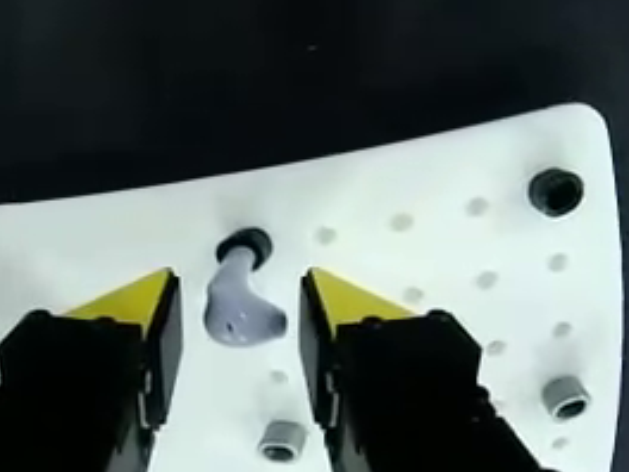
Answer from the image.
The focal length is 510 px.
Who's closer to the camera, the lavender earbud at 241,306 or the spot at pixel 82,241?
The lavender earbud at 241,306, it seems.

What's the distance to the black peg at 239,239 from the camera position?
That's 12.5 centimetres.

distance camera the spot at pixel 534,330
12.8 centimetres or so.

